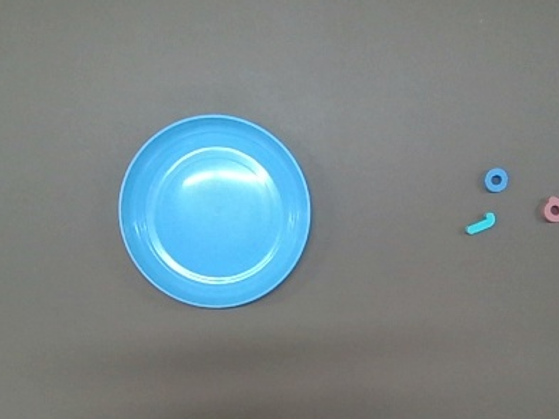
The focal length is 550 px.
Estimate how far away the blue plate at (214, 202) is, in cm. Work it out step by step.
Actual size ≈ 19.9 cm
Edge pixels: (215, 115), (215, 307)
Size in pixels = 307 − 115 = 192 px
Distance from the camera = focal length × actual size ÷ size in pixels = 550 × 19.9 ÷ 192 = 57.0 cm
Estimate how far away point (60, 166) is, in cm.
58.5
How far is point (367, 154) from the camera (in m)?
0.589
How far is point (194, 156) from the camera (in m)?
0.579
